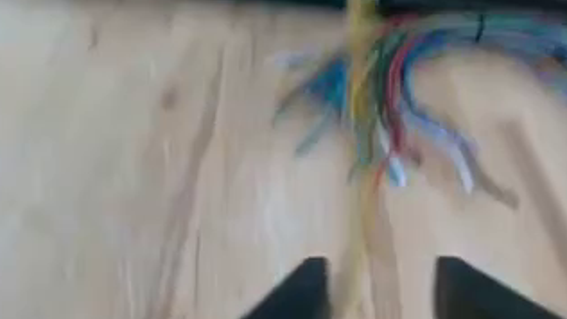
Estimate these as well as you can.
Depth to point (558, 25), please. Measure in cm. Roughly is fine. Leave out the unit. 49
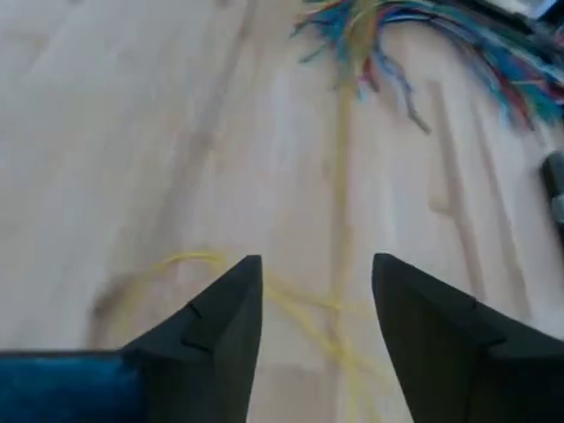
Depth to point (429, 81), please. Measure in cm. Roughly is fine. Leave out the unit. 40
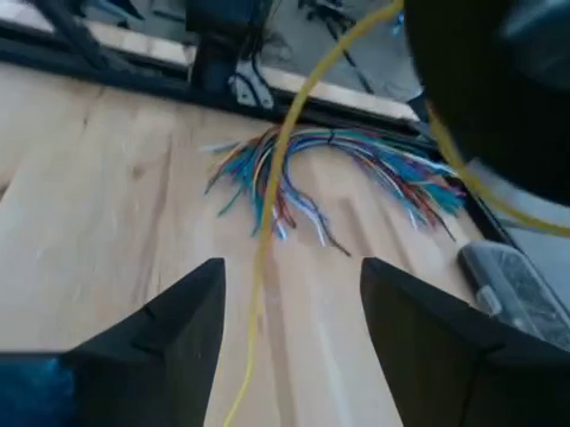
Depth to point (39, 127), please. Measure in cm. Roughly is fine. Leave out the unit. 36
